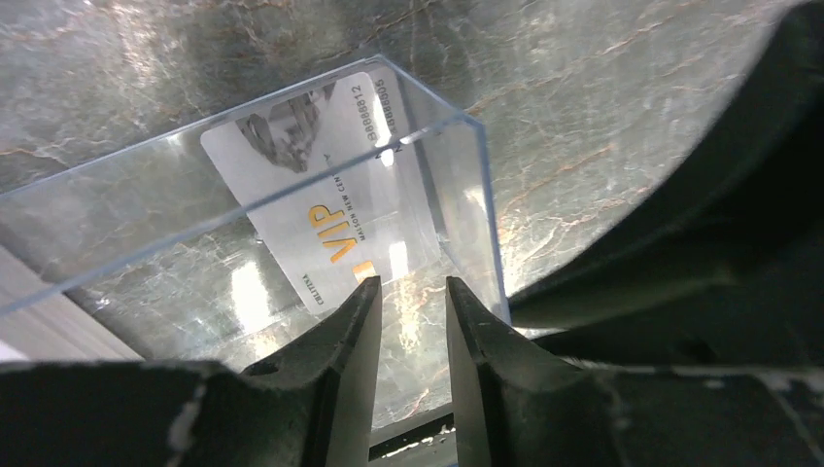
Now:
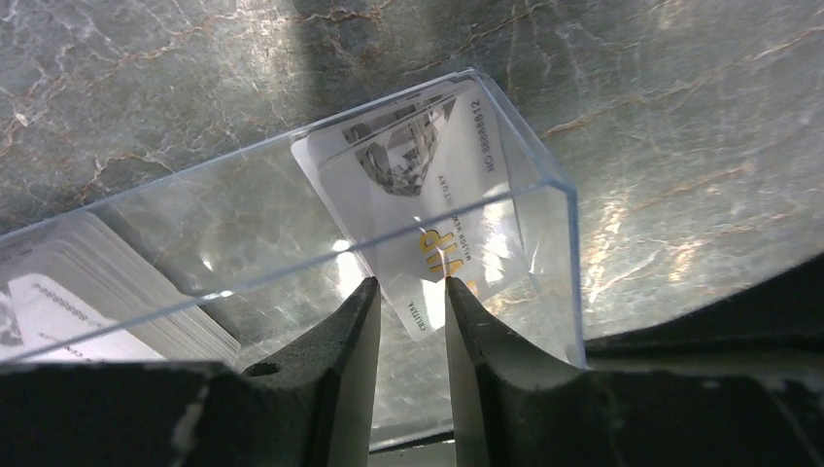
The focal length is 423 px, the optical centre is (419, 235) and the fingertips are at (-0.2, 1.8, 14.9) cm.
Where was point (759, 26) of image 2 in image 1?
[603, 26]
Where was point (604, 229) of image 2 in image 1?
[509, 209]
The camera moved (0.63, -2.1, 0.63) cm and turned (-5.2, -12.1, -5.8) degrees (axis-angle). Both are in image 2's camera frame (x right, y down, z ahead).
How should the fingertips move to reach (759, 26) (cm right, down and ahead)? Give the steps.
In image 1: (603, 26)
Lens distortion: small
Without the rotation = (603, 26) rotated by (5.2, 12.1, 5.8) degrees = (764, -29)
Disparity in y = -29 − 26 = -55 px
Pixels from centre = -29 − 235 = -264 px
Depth = (focal length × move down − pixels from centre × move ahead) ÷ disparity = (423 × (-2.1) − (-264) × 0.63) ÷ (-55) = (-888.3 − (-166.32)) ÷ (-55) = -721.98 ÷ (-55) = 13.1 cm
Right of the camera ≈ 10.7 cm
Down from the camera ≈ -6.6 cm
From the fingertips = (right, down, depth) − fingertips = (10.7, -6.6, 13.1) − (-0.2, 1.8, 14.9) = (10.9, -8.4, -1.8) cm
Between the fingers? no
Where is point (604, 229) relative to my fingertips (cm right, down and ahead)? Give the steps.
In image 1: (509, 209)
Lens distortion: small
Without the rotation = (509, 209) rotated by (5.2, 12.1, 5.8) degrees = (614, 182)
Disparity in y = 182 − 229 = -47 px
Pixels from centre = 182 − 235 = -53 px
Depth = (focal length × move down − pixels from centre × move ahead) ÷ disparity = (423 × (-2.1) − (-53) × 0.63) ÷ (-47) = (-888.3 − (-33.39)) ÷ (-47) = -854.91 ÷ (-47) = 18.2 cm
Right of the camera = (x − centre x) × depth ÷ focal length = (604 − 419) × 18.2 ÷ 423 = 8.0 cm
Down from the camera = (y − centre y) × depth ÷ focal length = (229 − 235) × 18.2 ÷ 423 = -0.3 cm
From the fingertips = (right, down, depth) − fingertips = (8.0, -0.3, 18.2) − (-0.2, 1.8, 14.9) = (8.2, -2.1, 3.3) cm
Between the fingers? no
